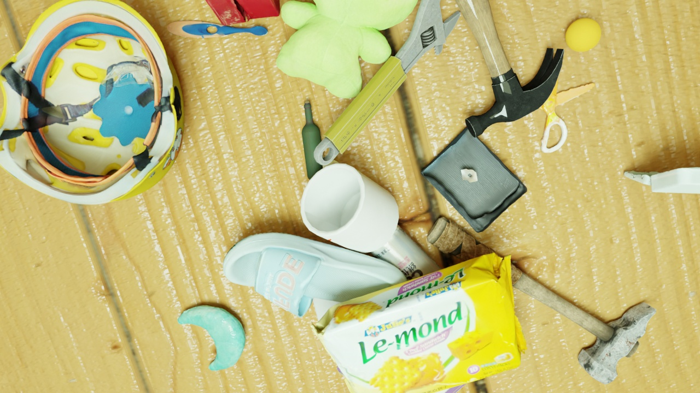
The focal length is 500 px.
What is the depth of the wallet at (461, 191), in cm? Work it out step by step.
Edge pixels: (445, 148), (504, 211)
Actual span ≈ 11.4 cm
Span in pixels = sqrt((504 - 445)^2 + (211 - 148)^2) = 86 px
Distance = focal length * actual span / span in pixels = 500 * 11.4 / 86 = 66.3 cm
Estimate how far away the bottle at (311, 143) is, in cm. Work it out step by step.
Edge pixels: (306, 100), (315, 173)
Actual span ≈ 9.8 cm
Span in pixels = sqrt((315 - 306)^2 + (173 - 100)^2) = 74 px
Distance = focal length * actual span / span in pixels = 500 * 9.8 / 74 = 66.2 cm
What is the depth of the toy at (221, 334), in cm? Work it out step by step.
Edge pixels: (195, 306), (235, 364)
Actual span ≈ 10.0 cm
Span in pixels = sqrt((235 - 195)^2 + (364 - 306)^2) = 70 px
Distance = focal length * actual span / span in pixels = 500 * 10.0 / 70 = 71.4 cm
